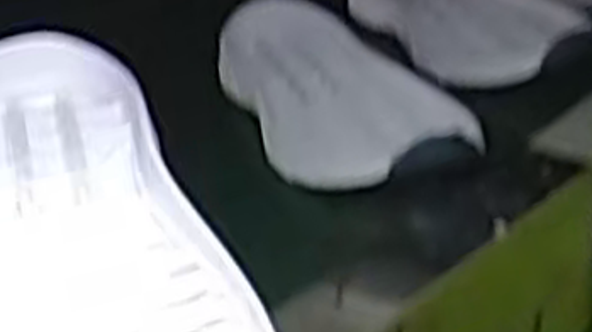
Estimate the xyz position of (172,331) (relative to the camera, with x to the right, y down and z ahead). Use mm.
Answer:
(-33, 44, 348)

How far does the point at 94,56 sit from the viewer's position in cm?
46.1

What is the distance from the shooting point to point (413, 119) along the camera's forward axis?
0.610m

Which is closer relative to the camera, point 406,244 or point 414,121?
point 406,244

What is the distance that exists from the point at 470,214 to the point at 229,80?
20.0 centimetres

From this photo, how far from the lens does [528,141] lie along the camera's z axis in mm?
590

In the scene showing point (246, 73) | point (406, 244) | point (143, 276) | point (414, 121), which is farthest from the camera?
point (246, 73)

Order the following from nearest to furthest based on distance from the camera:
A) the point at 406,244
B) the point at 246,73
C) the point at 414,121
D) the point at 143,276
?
the point at 143,276 < the point at 406,244 < the point at 414,121 < the point at 246,73

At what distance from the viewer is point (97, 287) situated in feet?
1.184

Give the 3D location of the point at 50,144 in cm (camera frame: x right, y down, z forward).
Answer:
(-8.0, -0.7, 42.6)

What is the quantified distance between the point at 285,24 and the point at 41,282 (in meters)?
0.392

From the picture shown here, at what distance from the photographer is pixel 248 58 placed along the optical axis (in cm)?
71.2

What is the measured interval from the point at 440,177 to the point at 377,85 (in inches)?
4.12

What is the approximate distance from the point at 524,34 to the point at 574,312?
0.174 meters

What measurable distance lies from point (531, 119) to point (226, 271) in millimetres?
279

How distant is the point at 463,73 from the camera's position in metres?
0.673

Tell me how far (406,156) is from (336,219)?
0.043 meters

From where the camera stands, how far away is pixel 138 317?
352 millimetres

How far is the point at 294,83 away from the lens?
68.1 cm

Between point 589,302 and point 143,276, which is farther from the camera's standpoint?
point 589,302

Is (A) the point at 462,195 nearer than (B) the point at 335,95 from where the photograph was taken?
Yes

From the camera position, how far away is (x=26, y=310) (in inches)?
13.74

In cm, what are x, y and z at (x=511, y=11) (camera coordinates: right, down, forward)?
(12.2, -8.8, 74.1)
